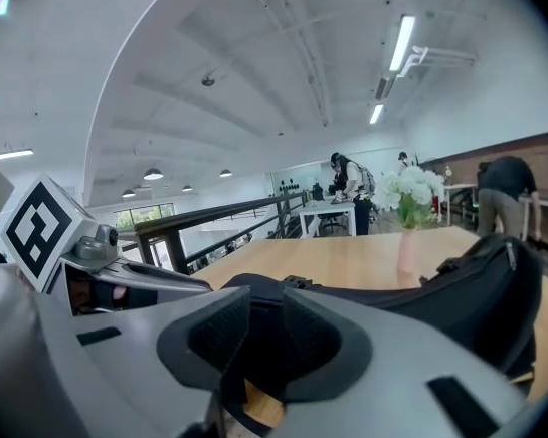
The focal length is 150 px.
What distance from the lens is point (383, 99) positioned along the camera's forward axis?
8.369ft

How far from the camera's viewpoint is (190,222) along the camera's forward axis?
0.724 metres

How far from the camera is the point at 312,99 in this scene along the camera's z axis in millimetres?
3555

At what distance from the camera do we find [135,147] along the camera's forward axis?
326.1 cm

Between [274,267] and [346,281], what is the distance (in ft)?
0.881

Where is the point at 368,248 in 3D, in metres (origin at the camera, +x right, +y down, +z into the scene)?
(0.385, 0.121, 0.566)

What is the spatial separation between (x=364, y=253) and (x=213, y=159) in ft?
21.495

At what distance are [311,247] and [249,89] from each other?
3.922 m

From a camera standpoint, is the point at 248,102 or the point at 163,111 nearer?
the point at 163,111

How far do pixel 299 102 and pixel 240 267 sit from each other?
475.4 centimetres

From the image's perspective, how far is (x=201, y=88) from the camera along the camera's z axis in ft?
8.075

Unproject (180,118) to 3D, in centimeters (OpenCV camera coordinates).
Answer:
(-243.4, -268.5, 313.9)

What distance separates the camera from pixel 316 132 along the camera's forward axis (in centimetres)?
523.6

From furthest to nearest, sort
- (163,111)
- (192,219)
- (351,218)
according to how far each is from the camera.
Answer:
1. (163,111)
2. (351,218)
3. (192,219)

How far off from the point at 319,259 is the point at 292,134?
5969mm

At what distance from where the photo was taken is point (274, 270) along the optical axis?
546 millimetres

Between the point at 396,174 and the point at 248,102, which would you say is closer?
the point at 396,174

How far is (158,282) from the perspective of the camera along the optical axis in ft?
0.324

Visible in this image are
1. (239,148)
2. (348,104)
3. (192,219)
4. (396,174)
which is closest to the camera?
(396,174)

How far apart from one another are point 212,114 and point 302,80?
2421 millimetres

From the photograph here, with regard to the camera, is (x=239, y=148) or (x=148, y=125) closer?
(x=148, y=125)

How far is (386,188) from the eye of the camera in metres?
0.308

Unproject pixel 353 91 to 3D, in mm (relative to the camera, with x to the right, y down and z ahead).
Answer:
(2157, -3335, 3083)
